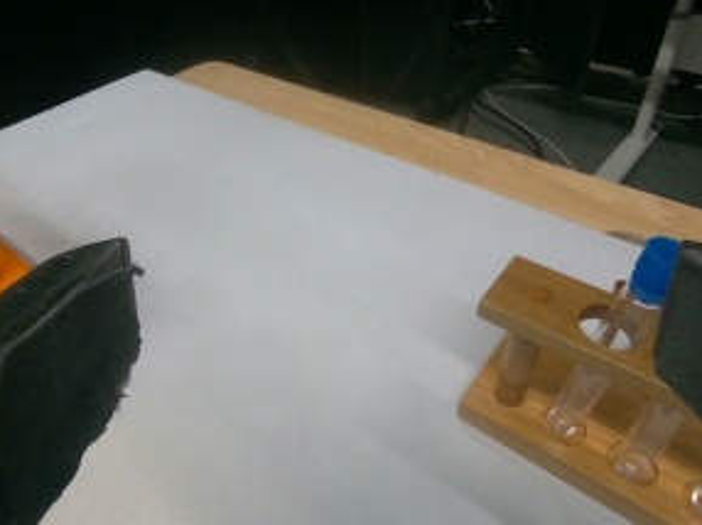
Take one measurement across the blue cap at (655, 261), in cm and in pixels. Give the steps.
Actual span ≈ 2.3 cm
Opposite edges: (643, 302), (663, 237)
Span in pixels = √((663 - 643)² + (302 - 237)²) = 68 px
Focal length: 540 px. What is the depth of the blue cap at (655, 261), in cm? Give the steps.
Depth = focal length × actual span / span in pixels = 540 × 2.3 / 68 = 18.3 cm
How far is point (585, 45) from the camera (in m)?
1.53
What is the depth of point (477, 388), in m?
0.26
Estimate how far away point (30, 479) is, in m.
0.06
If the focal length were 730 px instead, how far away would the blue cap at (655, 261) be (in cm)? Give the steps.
Depth = focal length × actual span / span in pixels = 730 × 2.3 / 68 = 24.7 cm
